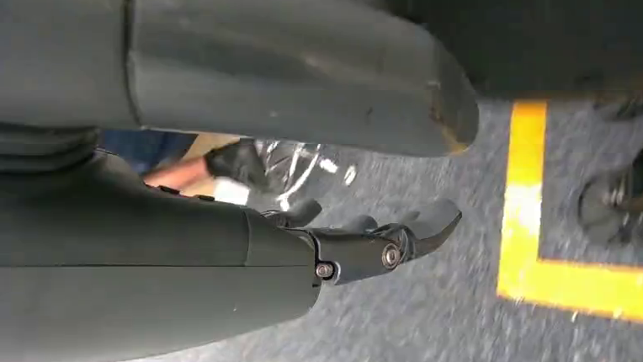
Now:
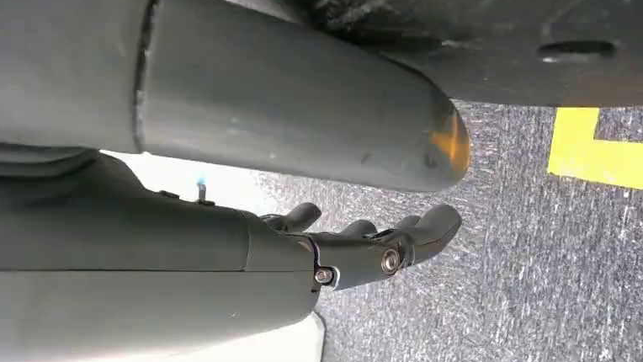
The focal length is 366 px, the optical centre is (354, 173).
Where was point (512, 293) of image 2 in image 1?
out of view
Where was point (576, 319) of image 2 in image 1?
out of view
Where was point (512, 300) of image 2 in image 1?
out of view
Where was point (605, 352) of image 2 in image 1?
out of view
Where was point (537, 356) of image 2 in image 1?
out of view
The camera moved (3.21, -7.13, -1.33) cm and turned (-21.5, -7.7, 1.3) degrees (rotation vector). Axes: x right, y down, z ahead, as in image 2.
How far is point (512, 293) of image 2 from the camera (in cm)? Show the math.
In image 1: out of view, so can't triangulate
Depth by eye ≈ 38.9 cm
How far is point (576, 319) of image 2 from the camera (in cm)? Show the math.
In image 1: out of view, so can't triangulate
Depth by eye ≈ 34.3 cm
